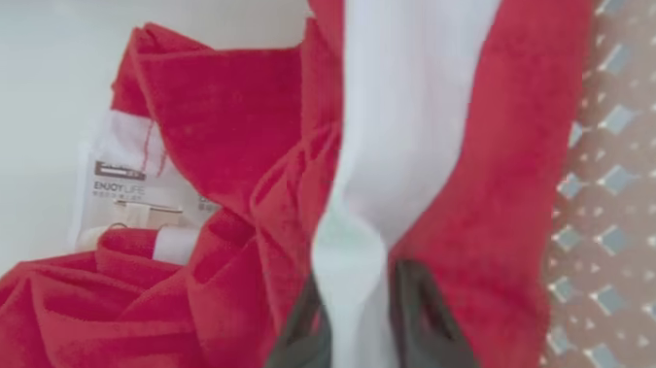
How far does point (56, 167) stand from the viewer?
181 mm

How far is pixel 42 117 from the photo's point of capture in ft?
0.59

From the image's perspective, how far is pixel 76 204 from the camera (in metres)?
0.18

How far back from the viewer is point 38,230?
179 millimetres

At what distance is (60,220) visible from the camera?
7.08 inches

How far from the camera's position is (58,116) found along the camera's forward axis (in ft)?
0.59

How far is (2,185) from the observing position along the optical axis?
181 millimetres

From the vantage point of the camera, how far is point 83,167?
181 mm

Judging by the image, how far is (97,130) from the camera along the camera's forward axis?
181 mm
